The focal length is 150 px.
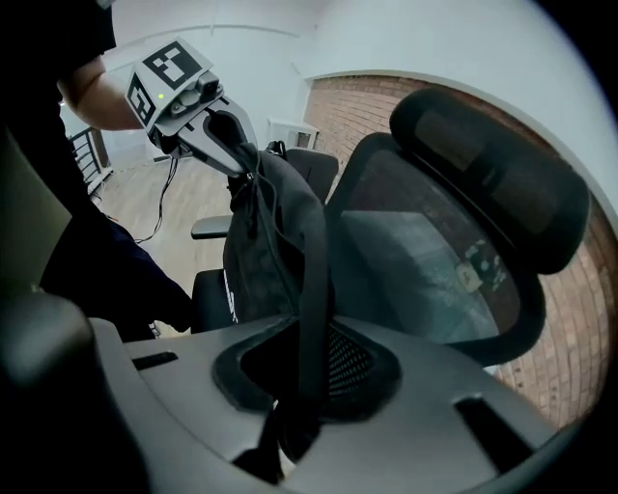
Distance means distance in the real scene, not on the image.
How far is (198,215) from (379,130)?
5.515ft

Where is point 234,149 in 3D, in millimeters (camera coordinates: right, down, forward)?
(-105, -132, 167)

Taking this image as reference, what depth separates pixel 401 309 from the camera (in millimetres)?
240

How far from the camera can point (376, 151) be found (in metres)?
0.297

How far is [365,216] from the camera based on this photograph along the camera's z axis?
0.352 m

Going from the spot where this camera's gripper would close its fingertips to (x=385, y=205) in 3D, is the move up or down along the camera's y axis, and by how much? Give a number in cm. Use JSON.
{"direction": "up", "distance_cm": 14.2}

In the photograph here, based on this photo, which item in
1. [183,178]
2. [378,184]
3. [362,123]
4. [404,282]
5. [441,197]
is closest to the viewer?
[441,197]

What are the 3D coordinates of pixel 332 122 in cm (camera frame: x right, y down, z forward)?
(22.8, -128.5, 126.1)

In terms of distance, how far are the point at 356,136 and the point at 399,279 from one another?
1250 millimetres

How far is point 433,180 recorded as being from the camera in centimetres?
20.3

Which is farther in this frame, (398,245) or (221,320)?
(221,320)

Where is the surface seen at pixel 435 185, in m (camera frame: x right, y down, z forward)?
(0.218, -0.104, 0.201)

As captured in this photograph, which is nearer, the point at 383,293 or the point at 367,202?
the point at 383,293

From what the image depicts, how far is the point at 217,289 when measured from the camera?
1.497 feet

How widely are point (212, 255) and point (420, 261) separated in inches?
48.32

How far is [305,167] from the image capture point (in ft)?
2.290

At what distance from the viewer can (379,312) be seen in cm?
27.5

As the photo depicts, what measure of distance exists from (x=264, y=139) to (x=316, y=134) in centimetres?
103.7

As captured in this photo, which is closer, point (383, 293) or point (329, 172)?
point (383, 293)

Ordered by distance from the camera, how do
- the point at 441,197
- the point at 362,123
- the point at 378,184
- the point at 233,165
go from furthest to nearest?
the point at 362,123
the point at 378,184
the point at 441,197
the point at 233,165

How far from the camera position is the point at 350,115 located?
1.028 metres

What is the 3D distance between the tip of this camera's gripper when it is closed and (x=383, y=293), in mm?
241

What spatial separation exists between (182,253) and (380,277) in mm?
1329

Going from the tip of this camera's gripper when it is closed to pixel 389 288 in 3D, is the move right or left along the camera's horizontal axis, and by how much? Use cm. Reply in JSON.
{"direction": "right", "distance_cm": 16.8}

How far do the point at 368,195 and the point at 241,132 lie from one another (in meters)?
0.300

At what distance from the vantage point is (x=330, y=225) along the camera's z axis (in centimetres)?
44.6

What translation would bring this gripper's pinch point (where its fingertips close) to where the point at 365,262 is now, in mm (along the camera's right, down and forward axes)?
(138, -9, 230)
